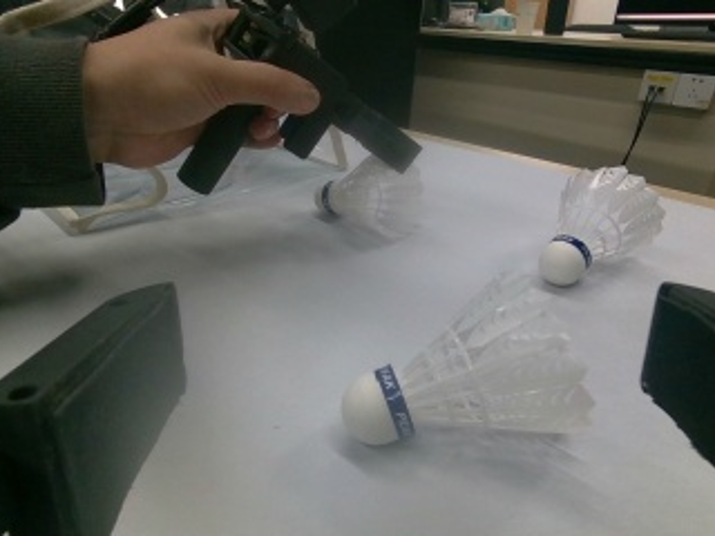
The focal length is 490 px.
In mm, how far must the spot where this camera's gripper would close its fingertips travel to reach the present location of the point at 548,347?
67

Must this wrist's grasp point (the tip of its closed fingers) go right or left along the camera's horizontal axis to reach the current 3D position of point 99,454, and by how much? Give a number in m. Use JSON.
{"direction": "left", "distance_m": 0.046}

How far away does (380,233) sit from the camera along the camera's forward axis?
0.342 meters

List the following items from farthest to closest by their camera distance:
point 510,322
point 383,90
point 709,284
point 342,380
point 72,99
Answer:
point 383,90 → point 709,284 → point 72,99 → point 342,380 → point 510,322

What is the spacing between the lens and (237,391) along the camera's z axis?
0.203m

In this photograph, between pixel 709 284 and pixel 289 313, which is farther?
pixel 709 284

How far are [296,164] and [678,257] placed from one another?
0.337 metres

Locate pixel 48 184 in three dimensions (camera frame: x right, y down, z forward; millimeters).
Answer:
(-155, -42, 245)

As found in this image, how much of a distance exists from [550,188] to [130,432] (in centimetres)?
42.0

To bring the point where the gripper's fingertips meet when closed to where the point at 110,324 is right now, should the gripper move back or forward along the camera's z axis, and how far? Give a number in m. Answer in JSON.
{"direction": "back", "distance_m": 0.038}

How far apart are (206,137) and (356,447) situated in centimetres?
20.7

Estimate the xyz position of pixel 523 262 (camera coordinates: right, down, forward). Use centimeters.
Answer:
(10.5, -0.4, 30.5)

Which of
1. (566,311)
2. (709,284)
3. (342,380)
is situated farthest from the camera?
(709,284)

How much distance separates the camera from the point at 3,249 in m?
0.320

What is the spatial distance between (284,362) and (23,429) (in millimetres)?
165

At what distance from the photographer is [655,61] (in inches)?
49.65

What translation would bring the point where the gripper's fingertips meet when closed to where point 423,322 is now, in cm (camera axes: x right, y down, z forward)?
(2.2, 2.2, 13.5)

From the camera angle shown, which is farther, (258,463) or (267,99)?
(267,99)

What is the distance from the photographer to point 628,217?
282 millimetres

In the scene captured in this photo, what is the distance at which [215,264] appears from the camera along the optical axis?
0.992 feet

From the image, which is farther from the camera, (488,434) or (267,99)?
(267,99)

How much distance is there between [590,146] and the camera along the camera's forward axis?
1452 millimetres

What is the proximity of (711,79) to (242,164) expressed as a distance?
1281mm

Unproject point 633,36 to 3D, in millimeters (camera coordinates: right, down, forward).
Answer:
(775, -649, 1334)

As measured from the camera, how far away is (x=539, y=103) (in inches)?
59.51

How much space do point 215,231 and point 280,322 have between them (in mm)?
129

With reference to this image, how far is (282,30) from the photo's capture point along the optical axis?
25.5 cm
